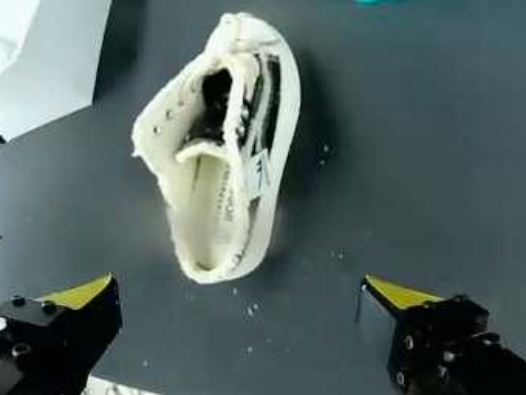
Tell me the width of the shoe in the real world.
About 135mm, judging by the image.
